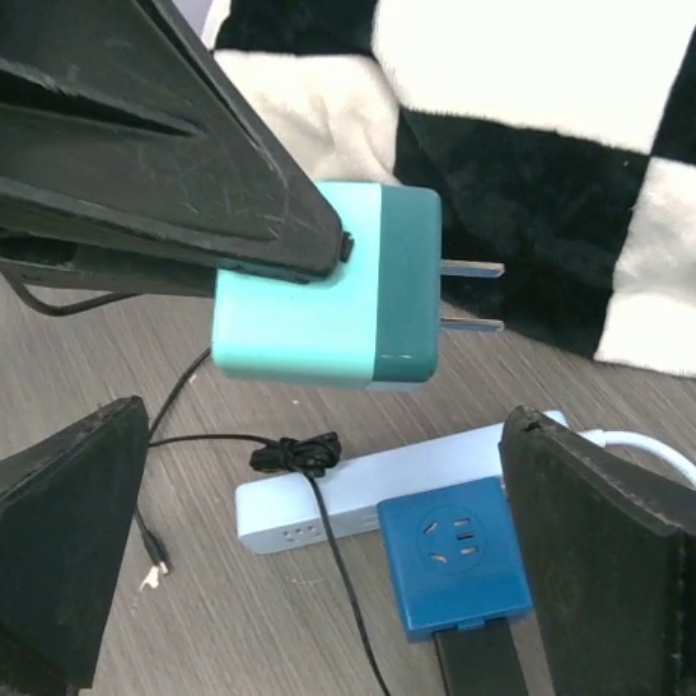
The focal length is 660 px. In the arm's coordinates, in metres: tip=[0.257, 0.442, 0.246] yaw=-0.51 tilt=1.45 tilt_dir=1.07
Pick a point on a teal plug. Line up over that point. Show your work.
Teal plug: at (339, 332)
Spot straight below the gripper: (320, 420)
Gap right in the image ≈ 0.007 m
Gap up in the image ≈ 0.004 m
Image right, in the arm's axes = (cos(yaw), sin(yaw)) = (cos(-0.51), sin(-0.51)) = (0.873, -0.488)
Image up, in the arm's axes = (-sin(yaw), cos(yaw)) = (0.488, 0.873)
Move = gap right · image right + gap up · image up = 0.007 · (0.873, -0.488) + 0.004 · (0.488, 0.873) = (0.008, 0.000) m
Goal = tip + move = (0.257, 0.442) + (0.008, 0.000) = (0.265, 0.442) m
Length of the move = √(0.008² + 0.000²) = 0.008 m
Lined up before moving (within 0.02 m)? 0.008 < 0.02, so yes
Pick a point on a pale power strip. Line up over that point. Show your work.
Pale power strip: at (451, 460)
Spot straight below the gripper: (320, 420)
Gap right in the image ≈ 0.045 m
Gap up in the image ≈ 0.057 m (measured parallel to the ground, though from here the point appears below the landing spot)
Image right, in the arm's axes = (cos(yaw), sin(yaw)) = (cos(-0.51), sin(-0.51)) = (0.873, -0.488)
Image up, in the arm's axes = (-sin(yaw), cos(yaw)) = (0.488, 0.873)
Move = gap right · image right + gap up · image up = 0.045 · (0.873, -0.488) + 0.057 · (0.488, 0.873) = (0.067, 0.028) m
Goal = tip + move = (0.257, 0.442) + (0.067, 0.028) = (0.324, 0.470) m
Length of the move = √(0.067² + 0.028²) = 0.073 m
Lined up before moving (within 0.02 m)? 0.073 ≥ 0.02, so no
